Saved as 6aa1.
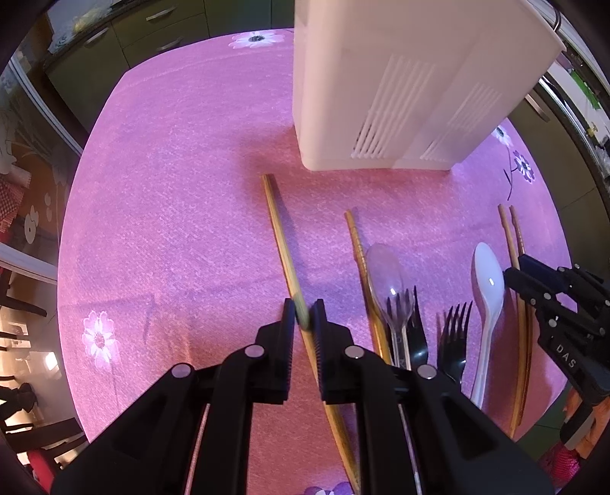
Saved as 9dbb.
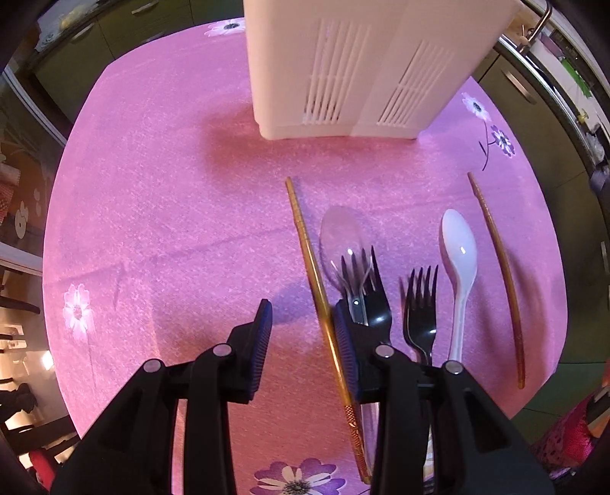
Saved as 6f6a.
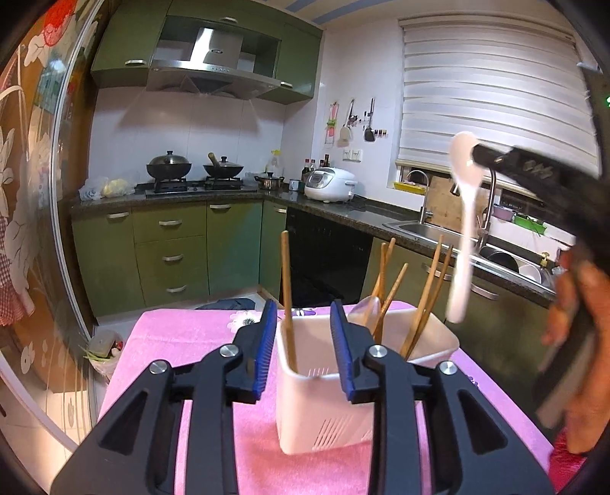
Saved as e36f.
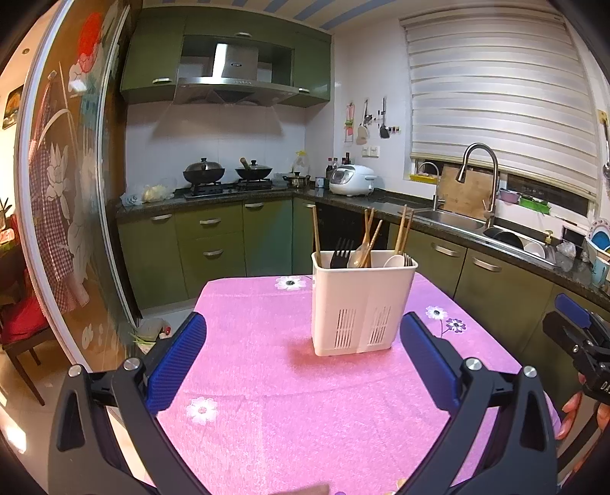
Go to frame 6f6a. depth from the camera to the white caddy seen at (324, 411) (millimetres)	137
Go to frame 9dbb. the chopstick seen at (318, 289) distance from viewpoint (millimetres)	131
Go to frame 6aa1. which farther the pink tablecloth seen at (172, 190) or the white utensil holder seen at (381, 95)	pink tablecloth
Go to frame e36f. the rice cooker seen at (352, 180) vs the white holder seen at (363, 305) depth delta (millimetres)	1138
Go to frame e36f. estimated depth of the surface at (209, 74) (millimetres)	1401
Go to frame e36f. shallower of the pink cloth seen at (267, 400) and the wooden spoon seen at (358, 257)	pink cloth
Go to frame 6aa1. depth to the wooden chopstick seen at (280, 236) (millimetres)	138
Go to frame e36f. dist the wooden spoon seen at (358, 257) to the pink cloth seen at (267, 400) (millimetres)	239
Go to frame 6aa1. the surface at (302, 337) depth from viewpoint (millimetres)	123
